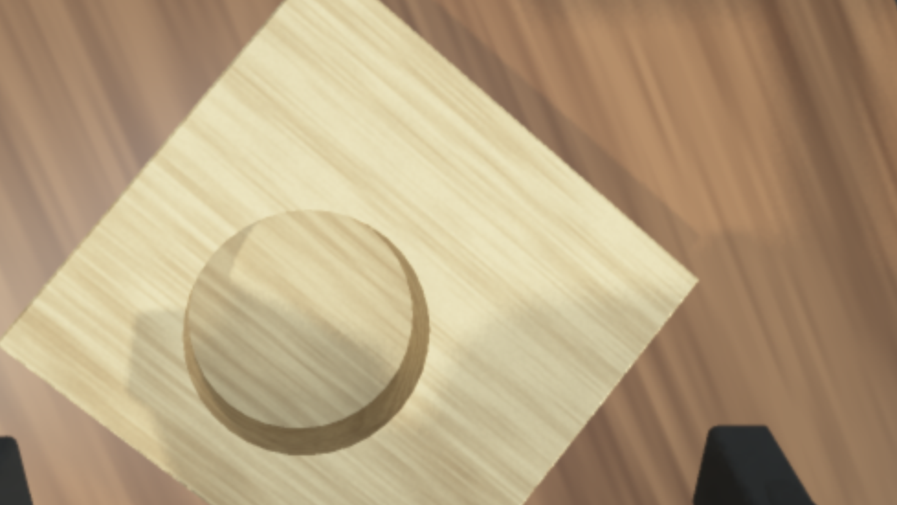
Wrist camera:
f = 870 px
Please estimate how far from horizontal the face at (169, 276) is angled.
About 0°
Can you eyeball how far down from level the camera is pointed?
About 76°
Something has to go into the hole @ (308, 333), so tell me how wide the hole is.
About 4.3 cm
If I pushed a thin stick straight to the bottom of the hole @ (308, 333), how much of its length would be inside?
About 1.6 cm
